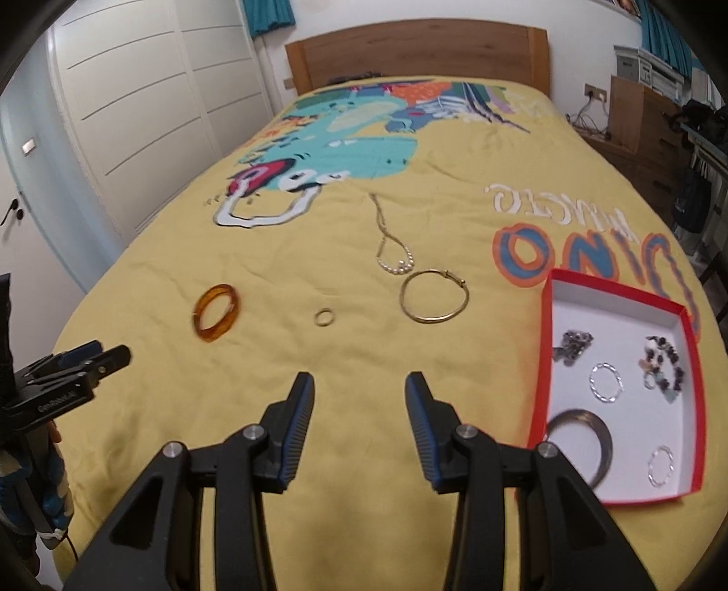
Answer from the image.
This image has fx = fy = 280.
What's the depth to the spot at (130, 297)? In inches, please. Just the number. 15.8
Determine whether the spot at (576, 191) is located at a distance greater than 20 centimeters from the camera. yes
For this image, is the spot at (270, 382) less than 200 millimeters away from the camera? no
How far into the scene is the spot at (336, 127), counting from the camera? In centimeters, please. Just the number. 80.5
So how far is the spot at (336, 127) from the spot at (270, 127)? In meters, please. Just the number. 0.526
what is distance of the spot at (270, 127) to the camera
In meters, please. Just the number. 1.098
